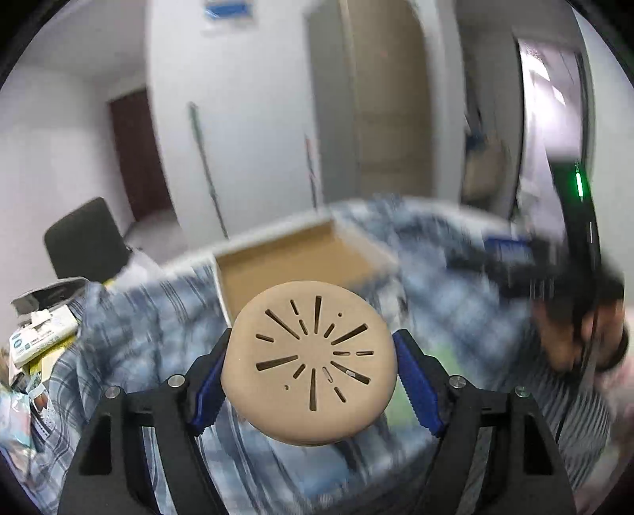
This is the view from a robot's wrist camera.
Input: Depth of the point at x=436, y=372 from the viewer? No need to be exact.
Output: 77 millimetres
Input: Tell me if the point at x=153, y=124 is farther away than the point at x=345, y=278.
Output: yes
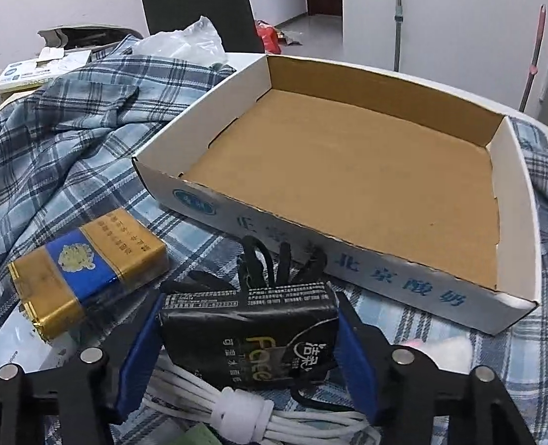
Input: Depth of the point at x=137, y=38 from the viewer? No need to be exact.
Output: 396 millimetres
Input: Tell me if the point at x=367, y=120 is farther away than the point at x=402, y=293.
Output: yes
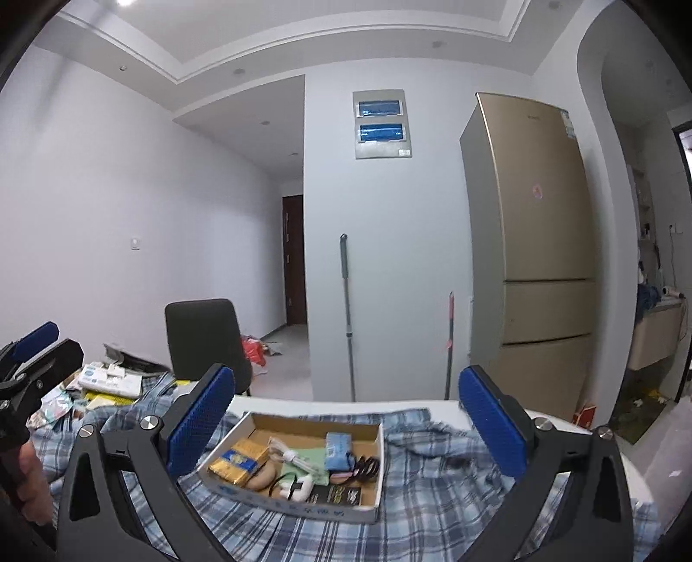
Input: Depth of the point at x=141, y=269 from the viewer? No need to be exact.
Output: 1572 millimetres
Input: Tell me if the point at x=421, y=152 is farther away than the point at x=251, y=196.
Output: no
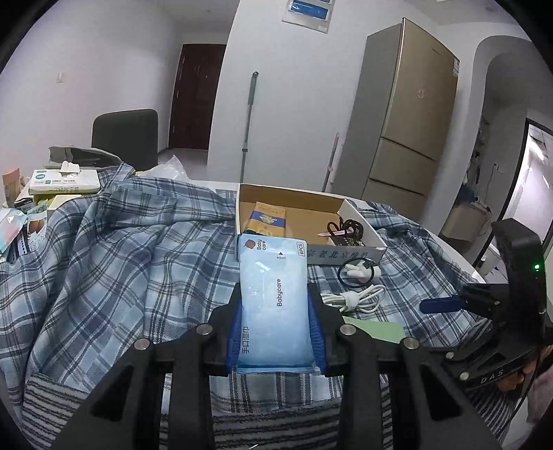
Input: Depth of the point at x=143, y=164 from the viewer? No need to be exact.
Output: 916 millimetres
Input: Tell me if the point at x=347, y=181 is farther away than the point at x=224, y=201.
Output: yes
